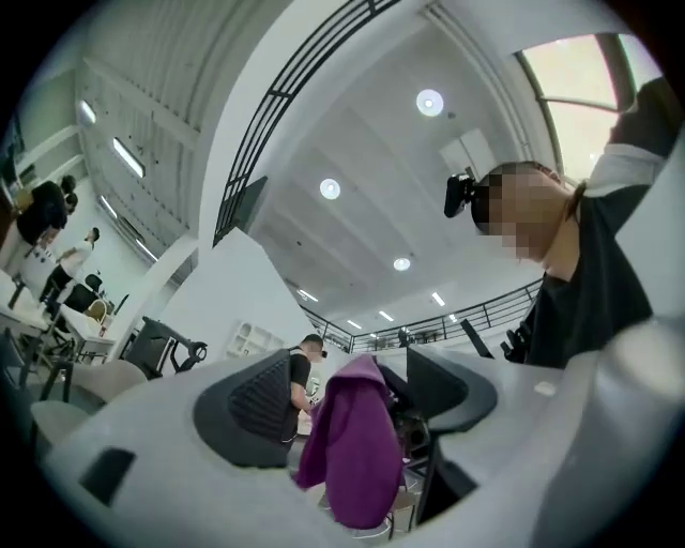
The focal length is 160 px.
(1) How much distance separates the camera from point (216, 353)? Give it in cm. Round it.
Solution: It's about 227 centimetres away.
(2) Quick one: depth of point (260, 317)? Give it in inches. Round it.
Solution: I'd estimate 126 inches.
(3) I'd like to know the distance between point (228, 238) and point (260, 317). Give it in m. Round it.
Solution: Around 2.11 metres, point to point.
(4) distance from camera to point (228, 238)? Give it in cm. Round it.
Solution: I'd estimate 344 centimetres.
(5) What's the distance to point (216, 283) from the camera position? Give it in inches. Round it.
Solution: Somewhere near 112 inches.
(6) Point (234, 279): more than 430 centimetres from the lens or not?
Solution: No.
